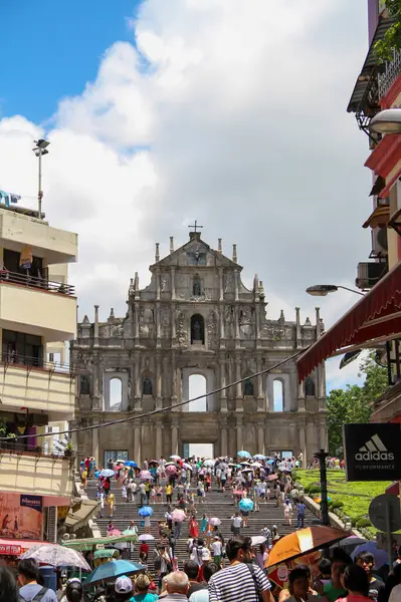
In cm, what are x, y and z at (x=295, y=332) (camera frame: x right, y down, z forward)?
(607, 201, 7331)

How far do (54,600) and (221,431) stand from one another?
60.1 meters

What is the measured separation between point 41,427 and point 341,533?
22837 mm

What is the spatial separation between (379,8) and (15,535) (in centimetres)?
1713

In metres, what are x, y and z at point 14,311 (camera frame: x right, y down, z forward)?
(-5.44, 0.31, 33.75)

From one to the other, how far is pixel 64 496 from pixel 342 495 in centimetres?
1725

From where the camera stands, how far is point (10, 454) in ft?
105

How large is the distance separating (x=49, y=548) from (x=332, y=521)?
24.6 m

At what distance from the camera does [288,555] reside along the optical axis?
1389 cm

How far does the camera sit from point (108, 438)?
7019 centimetres

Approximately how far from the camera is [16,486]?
3228 cm

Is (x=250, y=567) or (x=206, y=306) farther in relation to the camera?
(x=206, y=306)

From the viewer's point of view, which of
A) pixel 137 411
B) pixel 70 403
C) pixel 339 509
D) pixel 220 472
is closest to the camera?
pixel 70 403

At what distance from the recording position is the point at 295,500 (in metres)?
47.8

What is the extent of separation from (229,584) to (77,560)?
9.04 meters

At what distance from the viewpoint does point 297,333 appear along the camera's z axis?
240ft

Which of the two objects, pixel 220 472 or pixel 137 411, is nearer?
pixel 220 472

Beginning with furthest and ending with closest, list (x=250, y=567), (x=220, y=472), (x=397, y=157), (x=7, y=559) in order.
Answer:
(x=220, y=472) → (x=7, y=559) → (x=397, y=157) → (x=250, y=567)

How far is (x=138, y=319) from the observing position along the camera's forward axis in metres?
72.2

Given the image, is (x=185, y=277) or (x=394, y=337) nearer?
(x=394, y=337)

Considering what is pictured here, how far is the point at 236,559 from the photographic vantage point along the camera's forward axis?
10.8 metres

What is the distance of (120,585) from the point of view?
41.9 ft

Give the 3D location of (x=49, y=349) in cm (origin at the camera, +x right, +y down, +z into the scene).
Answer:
(-565, 183, 4322)
